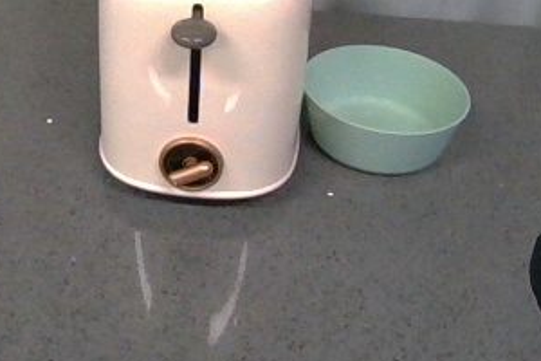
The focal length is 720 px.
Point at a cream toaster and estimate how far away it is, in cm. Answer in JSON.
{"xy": [202, 20], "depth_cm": 37.2}
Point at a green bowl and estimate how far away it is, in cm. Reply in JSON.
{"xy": [386, 109], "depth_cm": 57.4}
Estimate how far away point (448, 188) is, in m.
0.498
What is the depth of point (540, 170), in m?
0.516
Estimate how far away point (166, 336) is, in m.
0.385
